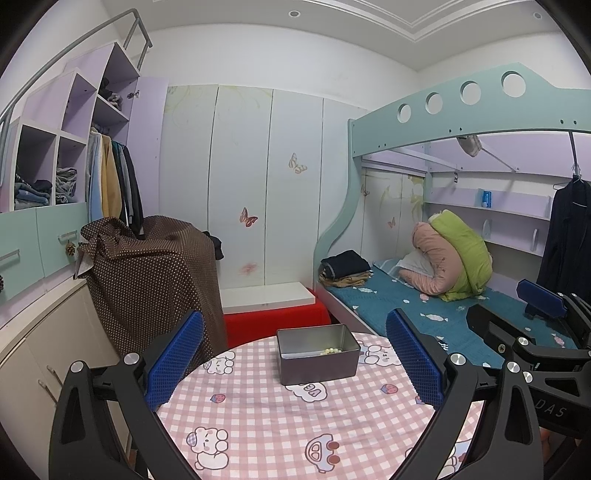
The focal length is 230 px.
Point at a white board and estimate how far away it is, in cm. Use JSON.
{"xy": [296, 114], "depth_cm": 150.1}
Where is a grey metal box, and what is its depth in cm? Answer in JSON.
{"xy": [302, 362], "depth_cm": 35.5}
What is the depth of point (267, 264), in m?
1.670
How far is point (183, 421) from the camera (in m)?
0.248
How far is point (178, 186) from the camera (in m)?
1.360
